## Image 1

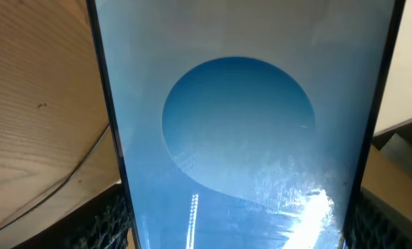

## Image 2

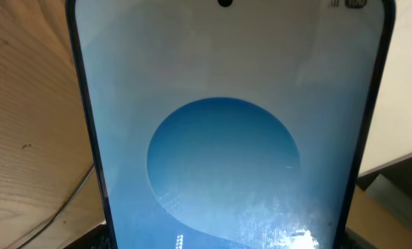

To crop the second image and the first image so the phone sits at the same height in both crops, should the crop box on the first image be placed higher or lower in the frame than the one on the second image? Higher.
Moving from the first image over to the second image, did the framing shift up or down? Up.
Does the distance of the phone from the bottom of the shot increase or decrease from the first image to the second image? Decrease.
